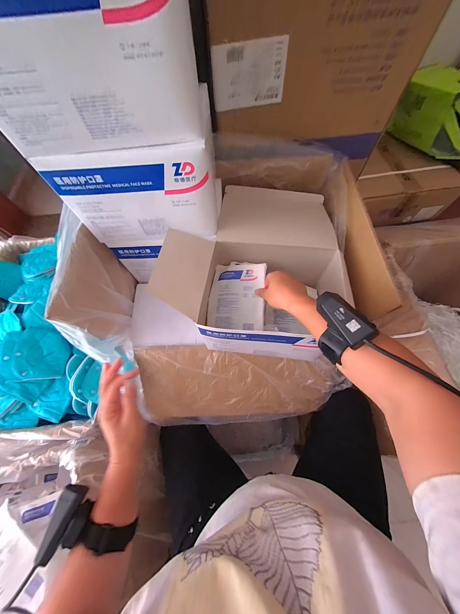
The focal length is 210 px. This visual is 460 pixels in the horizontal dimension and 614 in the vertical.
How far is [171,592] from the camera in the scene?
197mm

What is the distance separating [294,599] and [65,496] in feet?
0.930

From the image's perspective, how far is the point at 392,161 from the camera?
804 mm

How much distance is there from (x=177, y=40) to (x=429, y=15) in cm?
46.2

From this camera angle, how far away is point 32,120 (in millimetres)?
272

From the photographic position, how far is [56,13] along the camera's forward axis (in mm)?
198

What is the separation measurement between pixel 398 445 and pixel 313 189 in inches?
23.00

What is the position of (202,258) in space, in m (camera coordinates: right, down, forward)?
(-0.054, -0.095, 0.416)

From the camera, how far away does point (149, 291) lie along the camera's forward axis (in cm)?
38.0

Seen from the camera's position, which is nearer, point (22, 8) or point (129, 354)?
point (22, 8)

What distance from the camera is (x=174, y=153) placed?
308 mm

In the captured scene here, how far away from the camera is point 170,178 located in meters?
0.339

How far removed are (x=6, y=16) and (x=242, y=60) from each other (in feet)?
1.144

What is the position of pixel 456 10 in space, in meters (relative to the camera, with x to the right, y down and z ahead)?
(0.859, -1.120, 0.802)

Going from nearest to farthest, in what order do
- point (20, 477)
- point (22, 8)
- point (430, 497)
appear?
point (430, 497) → point (22, 8) → point (20, 477)

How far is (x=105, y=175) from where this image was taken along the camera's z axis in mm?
336

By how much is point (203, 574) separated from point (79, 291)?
44.9 cm

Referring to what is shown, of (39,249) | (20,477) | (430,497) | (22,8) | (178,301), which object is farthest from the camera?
(39,249)

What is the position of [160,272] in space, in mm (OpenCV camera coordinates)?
(-128, -63, 393)

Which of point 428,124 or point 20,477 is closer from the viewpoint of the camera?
point 20,477

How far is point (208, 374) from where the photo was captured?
54.3cm

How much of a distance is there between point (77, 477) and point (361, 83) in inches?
38.64
